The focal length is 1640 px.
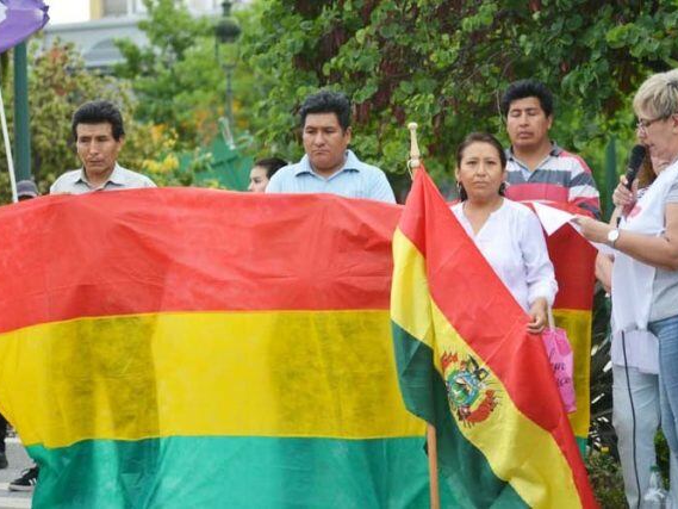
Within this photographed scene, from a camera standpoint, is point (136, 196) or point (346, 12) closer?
point (136, 196)

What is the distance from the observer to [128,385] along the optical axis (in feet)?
25.1

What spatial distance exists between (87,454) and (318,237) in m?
1.48

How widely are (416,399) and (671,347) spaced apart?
111 centimetres

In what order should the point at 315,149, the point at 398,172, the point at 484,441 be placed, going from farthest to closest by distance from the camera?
the point at 398,172
the point at 315,149
the point at 484,441

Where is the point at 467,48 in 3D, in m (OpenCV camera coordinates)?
(0.99, -1.58, 12.59)

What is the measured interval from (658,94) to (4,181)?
26.3 meters

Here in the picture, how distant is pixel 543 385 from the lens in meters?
6.82

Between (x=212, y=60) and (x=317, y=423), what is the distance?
40613mm

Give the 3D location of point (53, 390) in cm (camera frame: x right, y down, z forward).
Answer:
(-133, 63, 766)

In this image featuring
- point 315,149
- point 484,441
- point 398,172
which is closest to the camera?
point 484,441

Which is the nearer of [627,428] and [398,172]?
[627,428]

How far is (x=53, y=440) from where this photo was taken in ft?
25.1

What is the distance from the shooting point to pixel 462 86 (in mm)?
12347

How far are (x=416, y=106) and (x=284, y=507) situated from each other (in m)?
5.51

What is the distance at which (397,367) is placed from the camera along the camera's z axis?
715cm

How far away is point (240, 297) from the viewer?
762cm

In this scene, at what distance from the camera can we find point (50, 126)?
32.9 m

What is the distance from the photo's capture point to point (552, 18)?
38.2 ft

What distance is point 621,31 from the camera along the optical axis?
35.3 feet

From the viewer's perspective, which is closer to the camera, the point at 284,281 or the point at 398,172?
the point at 284,281

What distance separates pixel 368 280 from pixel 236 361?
0.72 meters

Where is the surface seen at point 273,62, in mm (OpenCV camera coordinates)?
(-547, -1603, 13730)
